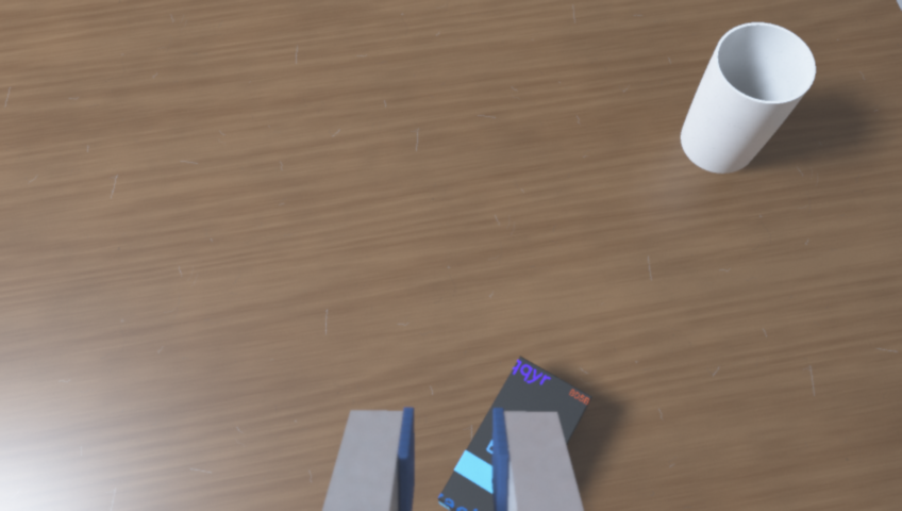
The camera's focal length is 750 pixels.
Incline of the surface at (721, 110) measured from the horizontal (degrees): 89
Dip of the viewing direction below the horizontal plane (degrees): 67
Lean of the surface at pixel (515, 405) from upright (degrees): 90
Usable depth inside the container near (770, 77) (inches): 3.0
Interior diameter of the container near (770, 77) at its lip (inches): 2.0
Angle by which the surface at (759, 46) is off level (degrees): 89
